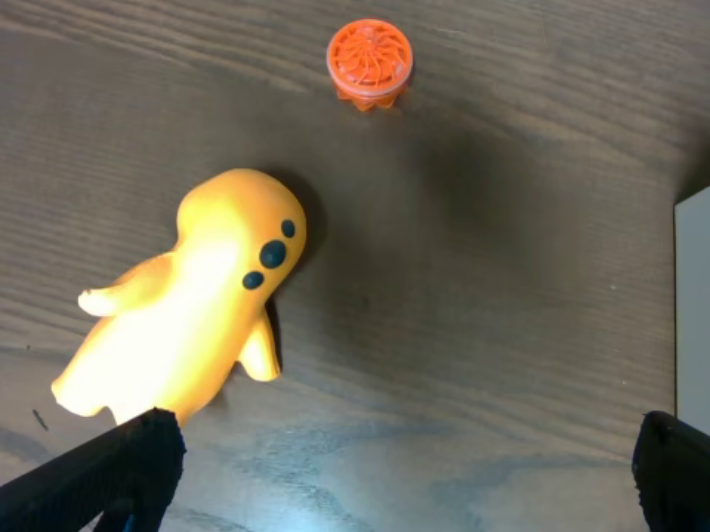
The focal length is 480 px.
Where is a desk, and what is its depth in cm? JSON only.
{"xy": [518, 220], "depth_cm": 29.5}
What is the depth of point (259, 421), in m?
0.260
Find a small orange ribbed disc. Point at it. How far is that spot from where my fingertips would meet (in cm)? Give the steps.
Where the fingertips would meet: at (396, 436), depth ≈ 9.5 cm
Small orange ribbed disc: at (369, 64), depth ≈ 28.6 cm
Ahead = object depth - fingertip depth = 28.6 - 9.5 = 19.1 cm
Right of the fingertips ≈ -1.9 cm
Down from the fingertips ≈ -15.5 cm
Distance = √(ahead² + right² + down²) = √(19.1² + (-1.9)² + (-15.5)²) = 24.7 cm
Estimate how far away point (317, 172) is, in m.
0.294
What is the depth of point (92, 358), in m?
0.205
